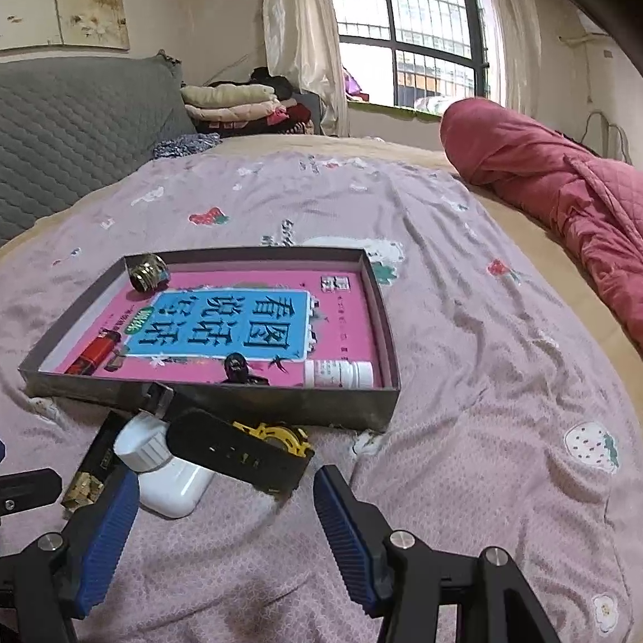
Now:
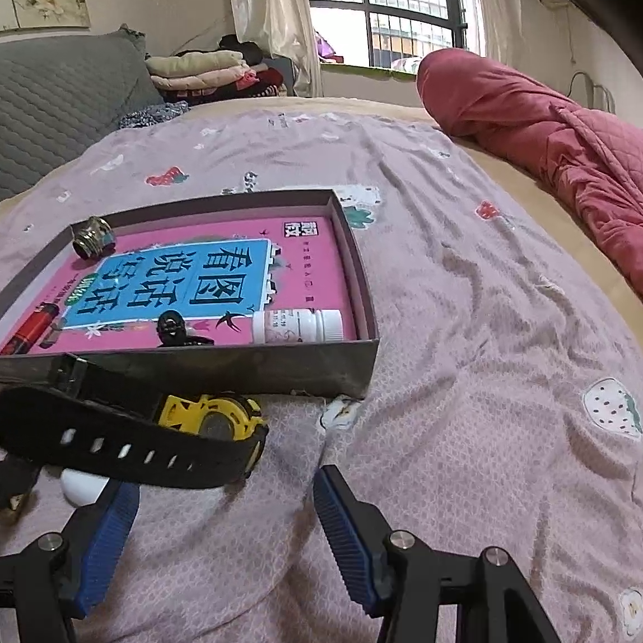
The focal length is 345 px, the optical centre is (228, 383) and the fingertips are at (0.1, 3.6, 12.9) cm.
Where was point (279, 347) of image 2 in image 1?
[324, 390]
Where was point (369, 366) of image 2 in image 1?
[391, 408]
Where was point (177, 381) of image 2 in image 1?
[236, 410]
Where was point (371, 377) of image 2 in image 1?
[392, 416]
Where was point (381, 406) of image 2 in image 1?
[398, 438]
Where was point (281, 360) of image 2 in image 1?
[323, 400]
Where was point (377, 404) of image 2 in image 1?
[396, 437]
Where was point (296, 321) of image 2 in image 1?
[338, 370]
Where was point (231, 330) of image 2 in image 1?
[281, 372]
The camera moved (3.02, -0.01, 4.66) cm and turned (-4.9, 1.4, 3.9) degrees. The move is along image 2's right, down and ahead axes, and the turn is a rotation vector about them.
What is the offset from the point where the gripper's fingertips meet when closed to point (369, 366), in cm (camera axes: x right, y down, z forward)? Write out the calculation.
Match in image 1: (391, 408)
Lens distortion: too large to triangulate
Estimated depth ≈ 15.6 cm
Right of the camera ≈ 6.8 cm
Down from the camera ≈ -0.8 cm
Offset = (right, down, depth) - fingertips = (6.8, -0.8, 15.6) - (0.1, 3.6, 12.9) = (6.7, -4.4, 2.7) cm
Is that point where the fingertips would close? no
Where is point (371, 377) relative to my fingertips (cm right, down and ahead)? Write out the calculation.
Match in image 1: (392, 416)
Lens distortion: too large to triangulate
Estimated depth ≈ 16.3 cm
Right of the camera ≈ 7.2 cm
Down from the camera ≈ -0.3 cm
Offset = (right, down, depth) - fingertips = (7.2, -0.3, 16.3) - (0.1, 3.6, 12.9) = (7.1, -3.9, 3.4) cm
Is that point where the fingertips would close? no
